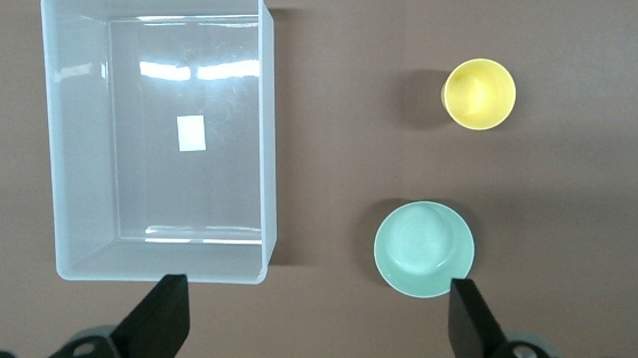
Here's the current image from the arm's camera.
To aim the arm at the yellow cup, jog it 175 millimeters right and 83 millimeters up.
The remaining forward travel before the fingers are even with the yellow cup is 399 millimeters.
